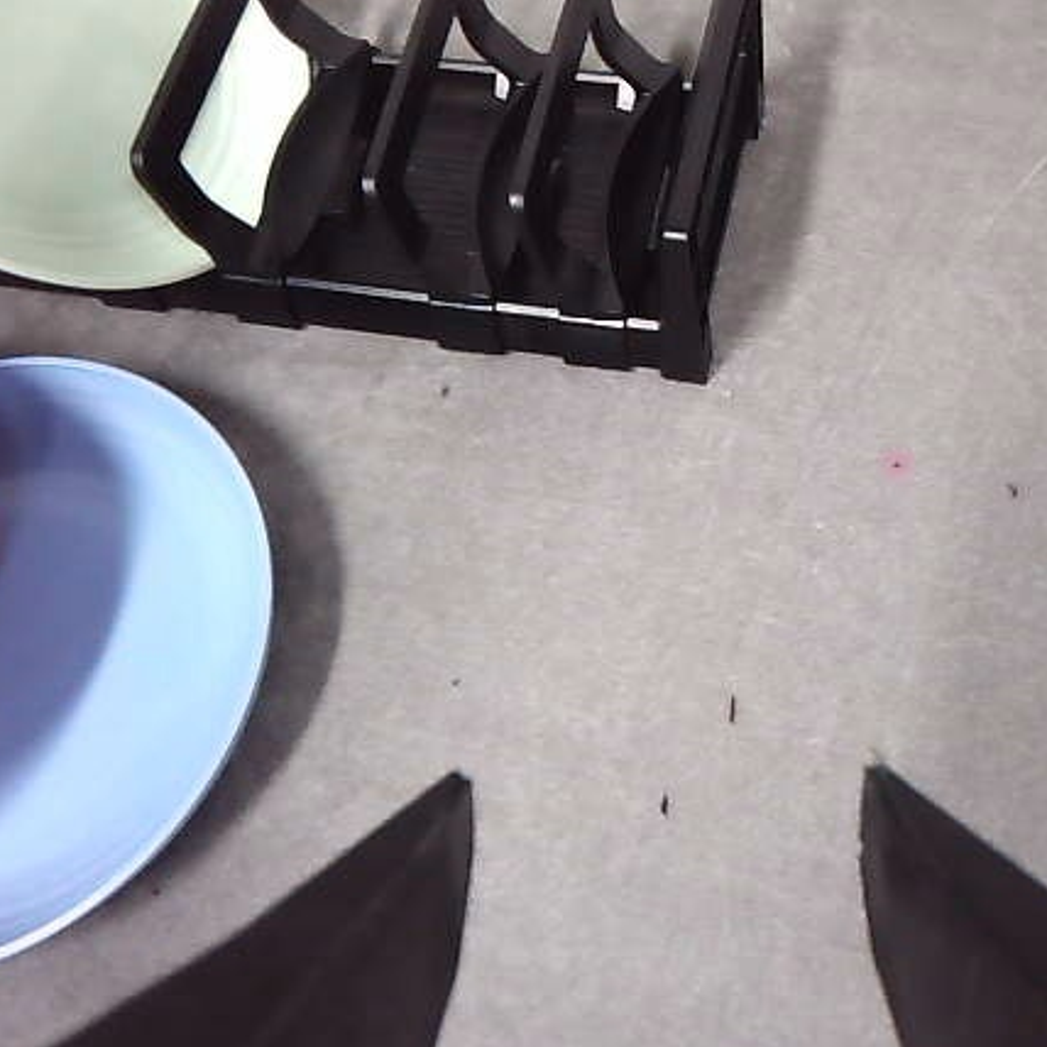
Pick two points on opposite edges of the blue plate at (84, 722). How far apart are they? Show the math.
True size ≈ 17.6 cm
Opposite edges: (26, 947), (123, 373)
Size in the image = √((123 − 26)² + (947 − 373)²) = 582 px
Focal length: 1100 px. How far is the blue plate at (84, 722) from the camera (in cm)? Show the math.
Depth = focal length × true size ÷ size in the image = 1100 × 17.6 ÷ 582 = 33.3 cm
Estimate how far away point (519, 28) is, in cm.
44.9
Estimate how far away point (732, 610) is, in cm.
34.9
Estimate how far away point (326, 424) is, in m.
0.388
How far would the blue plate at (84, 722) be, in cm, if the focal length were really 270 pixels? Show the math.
Depth = focal length × true size ÷ size in the image = 270 × 17.6 ÷ 582 = 8.2 cm
